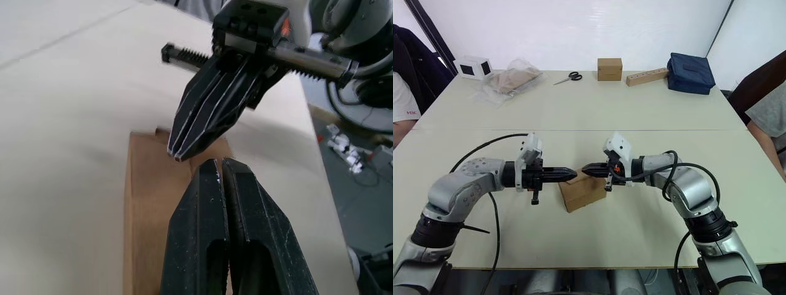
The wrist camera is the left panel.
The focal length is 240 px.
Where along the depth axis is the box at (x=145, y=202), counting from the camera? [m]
0.122 m.
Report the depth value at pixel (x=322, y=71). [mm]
128 mm.
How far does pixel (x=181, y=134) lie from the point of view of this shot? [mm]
114 mm.
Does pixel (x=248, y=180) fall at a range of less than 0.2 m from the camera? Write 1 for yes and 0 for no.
1
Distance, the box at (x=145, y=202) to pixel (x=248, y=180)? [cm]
6.7 cm.
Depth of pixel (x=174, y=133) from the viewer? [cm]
11.6 cm.
